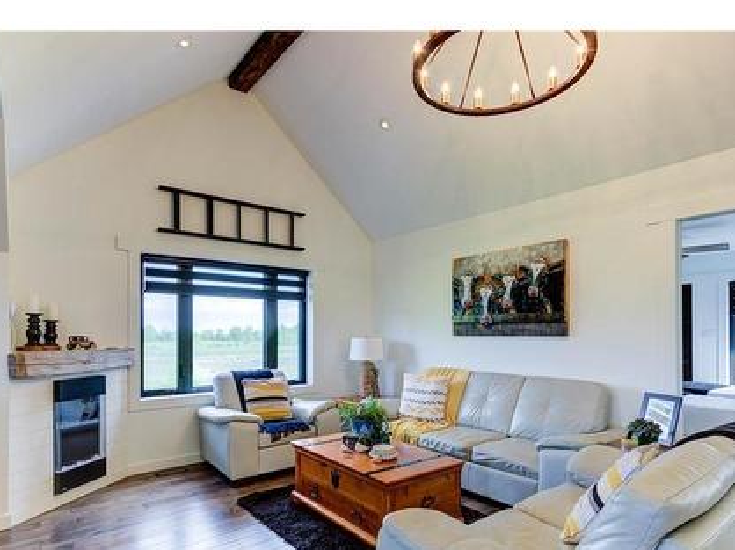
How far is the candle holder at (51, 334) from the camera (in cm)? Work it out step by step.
Edges: (50, 319), (51, 349)
Actual span ≈ 23.3 cm
Apparent span = √((51 - 50)² + (349 - 319)²) = 30 px
Focal length ≈ 440 px
Depth = focal length × actual span / apparent span = 440 × 23.3 / 30 = 341.7 cm
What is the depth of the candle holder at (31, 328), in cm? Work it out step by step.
Edges: (29, 311), (29, 350)
Actual span ≈ 29.1 cm
Apparent span = 350 - 311 = 39 px
Depth = focal length × actual span / apparent span = 440 × 29.1 / 39 = 328.3 cm
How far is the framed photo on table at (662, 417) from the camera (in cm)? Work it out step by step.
Edges: (661, 393), (661, 443)
Actual span ≈ 32.6 cm
Apparent span = 443 - 393 = 50 px
Depth = focal length × actual span / apparent span = 440 × 32.6 / 50 = 286.9 cm
